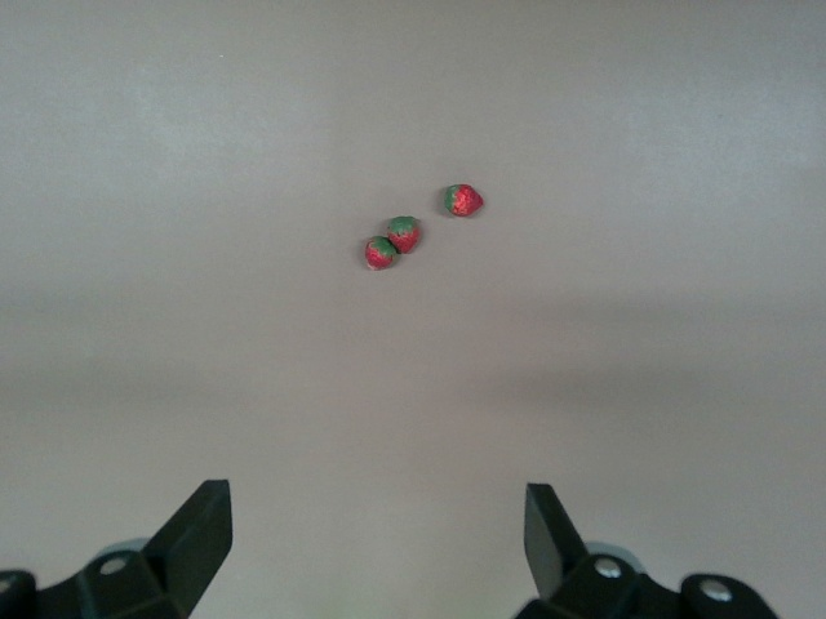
Question: Would moving the gripper 700mm in its pointing direction leave it still before the strawberry near (x=403, y=228)?
Answer: no

Question: What vertical correction in the tool frame aligns the tool tip with the strawberry near (x=403, y=228)?
Answer: up by 102mm

Question: I need to line up with the strawberry near (x=403, y=228). How far sideways?
Answer: right by 1mm

